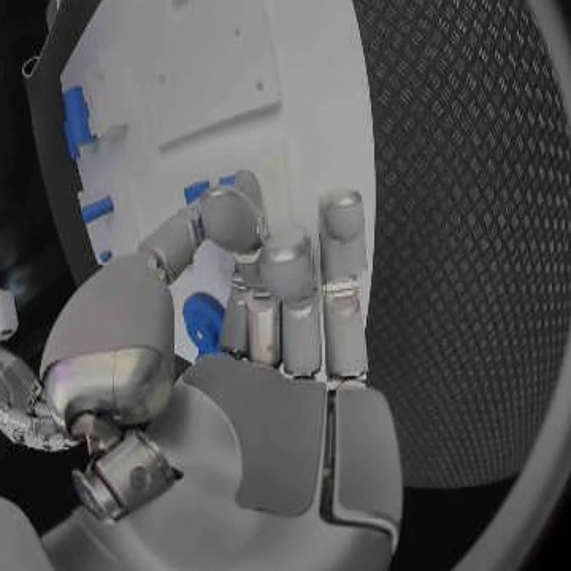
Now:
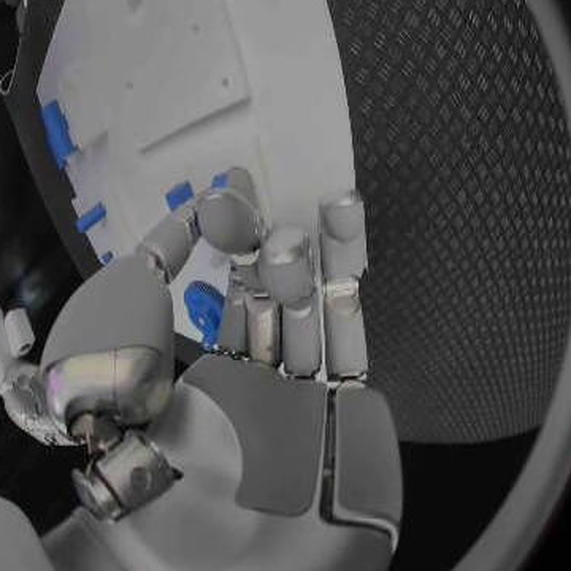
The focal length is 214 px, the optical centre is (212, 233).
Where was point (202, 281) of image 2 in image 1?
[202, 293]
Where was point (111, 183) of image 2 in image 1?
[124, 178]
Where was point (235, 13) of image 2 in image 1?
[274, 26]
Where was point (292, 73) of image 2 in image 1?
[322, 87]
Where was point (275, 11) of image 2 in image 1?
[311, 30]
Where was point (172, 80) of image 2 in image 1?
[206, 77]
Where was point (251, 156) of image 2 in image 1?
[276, 159]
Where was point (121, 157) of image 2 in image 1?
[139, 152]
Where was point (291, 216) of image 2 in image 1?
[308, 227]
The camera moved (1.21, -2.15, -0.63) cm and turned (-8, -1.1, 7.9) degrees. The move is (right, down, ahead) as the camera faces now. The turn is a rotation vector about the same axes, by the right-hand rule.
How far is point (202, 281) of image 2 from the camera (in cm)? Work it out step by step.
Match in image 1: (202, 293)
Lens distortion: too large to triangulate
Depth by eye ≈ 21.2 cm
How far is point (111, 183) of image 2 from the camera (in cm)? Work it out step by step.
Match in image 1: (124, 178)
Lens distortion: too large to triangulate
Depth by eye ≈ 23.0 cm
